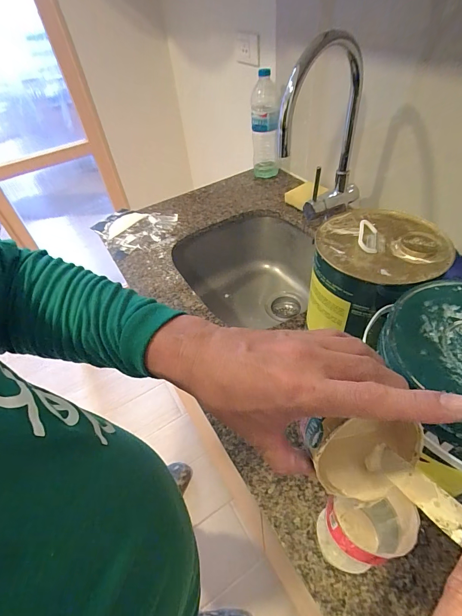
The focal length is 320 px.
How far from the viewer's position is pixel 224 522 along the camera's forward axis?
3.850 feet

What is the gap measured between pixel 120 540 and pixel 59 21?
1.432 meters

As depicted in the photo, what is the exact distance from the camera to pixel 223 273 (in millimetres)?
1013

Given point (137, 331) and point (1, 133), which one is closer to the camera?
point (137, 331)

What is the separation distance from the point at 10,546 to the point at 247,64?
1.169 m

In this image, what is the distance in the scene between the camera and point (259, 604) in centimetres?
101.2

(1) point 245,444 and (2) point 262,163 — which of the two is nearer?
(1) point 245,444

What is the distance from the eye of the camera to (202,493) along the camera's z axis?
4.079 feet

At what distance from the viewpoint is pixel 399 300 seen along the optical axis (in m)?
0.334

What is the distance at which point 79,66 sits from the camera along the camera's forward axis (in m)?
1.147

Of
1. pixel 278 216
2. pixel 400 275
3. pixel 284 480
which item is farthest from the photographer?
pixel 278 216

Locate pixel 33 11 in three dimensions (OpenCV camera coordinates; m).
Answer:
(-0.640, -0.959, 1.039)

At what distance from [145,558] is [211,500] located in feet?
3.671

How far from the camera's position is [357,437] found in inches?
10.98

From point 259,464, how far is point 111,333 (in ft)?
0.956

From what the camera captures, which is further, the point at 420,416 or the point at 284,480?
the point at 284,480

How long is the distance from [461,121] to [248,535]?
1332mm

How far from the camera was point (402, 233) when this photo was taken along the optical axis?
1.412ft

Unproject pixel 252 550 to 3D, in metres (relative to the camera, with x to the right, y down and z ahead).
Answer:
(0.075, 0.833, 1.106)

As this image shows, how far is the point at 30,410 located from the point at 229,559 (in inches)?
46.77

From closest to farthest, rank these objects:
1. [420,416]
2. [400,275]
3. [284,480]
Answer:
1. [420,416]
2. [400,275]
3. [284,480]

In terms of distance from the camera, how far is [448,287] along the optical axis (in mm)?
340

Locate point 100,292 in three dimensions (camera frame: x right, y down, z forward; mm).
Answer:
(-119, -14, 294)
